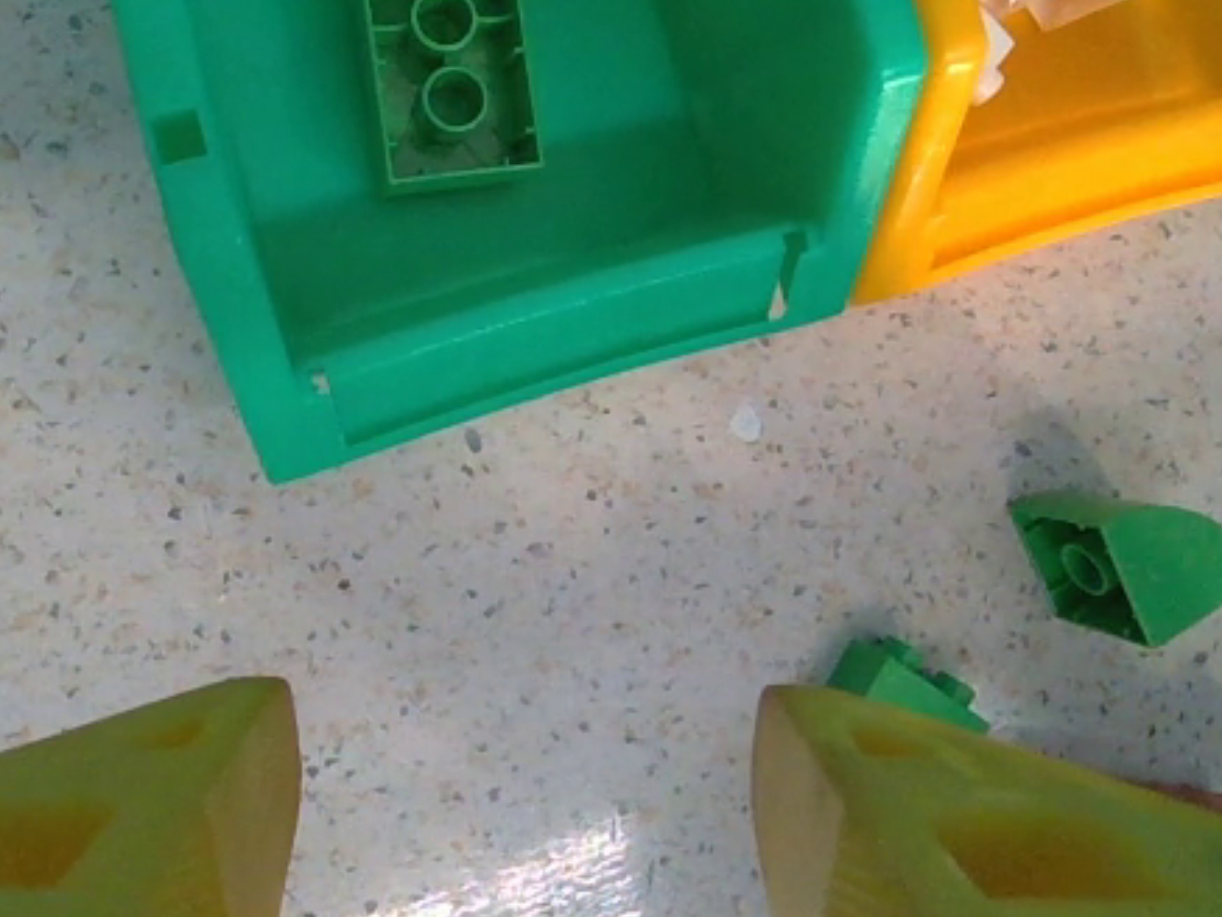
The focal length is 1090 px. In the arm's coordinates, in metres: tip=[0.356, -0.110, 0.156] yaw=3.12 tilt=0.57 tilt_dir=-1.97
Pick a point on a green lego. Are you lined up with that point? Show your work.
Green lego: pixel (1133, 568)
Going straight down, the gripper lands at: (373, 534)
Error right in the image ~ 0.161 m
Error up in the image ~ -0.008 m
Image right, in the arm's axes = (cos(yaw), sin(yaw)) = (cos(3.12), sin(3.12)) = (-1.000, 0.022)
Image up, in the arm's axes = (-sin(yaw), cos(yaw)) = (-0.022, -1.000)
Move = error right * image right + error up * image up = 0.161 * (-1.000, 0.022) + (-0.008) * (-0.022, -1.000) = (-0.161, 0.012) m
Goal = tip + move = (0.356, -0.110) + (-0.161, 0.012) = (0.195, -0.098) m
Length of the move = sqrt((-0.161)**2 + 0.012**2) = 0.161 m
Lined up (within 0.02 m)? 0.161 >= 0.02, so no
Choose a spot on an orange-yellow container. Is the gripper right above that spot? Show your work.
Orange-yellow container: pixel (1145, 127)
Going straight down, the gripper lands at: (373, 534)
Error right in the image ~ 0.153 m
Error up in the image ~ 0.085 m
Image right, in the arm's axes = (cos(yaw), sin(yaw)) = (cos(3.12), sin(3.12)) = (-1.000, 0.022)
Image up, in the arm's axes = (-sin(yaw), cos(yaw)) = (-0.022, -1.000)
Move = error right * image right + error up * image up = 0.153 * (-1.000, 0.022) + 0.085 * (-0.022, -1.000) = (-0.155, -0.082) m
Goal = tip + move = (0.356, -0.110) + (-0.155, -0.082) = (0.201, -0.192) m
Length of the move = sqrt((-0.155)**2 + (-0.082)**2) = 0.175 m
Lined up (within 0.02 m)? 0.175 >= 0.02, so no
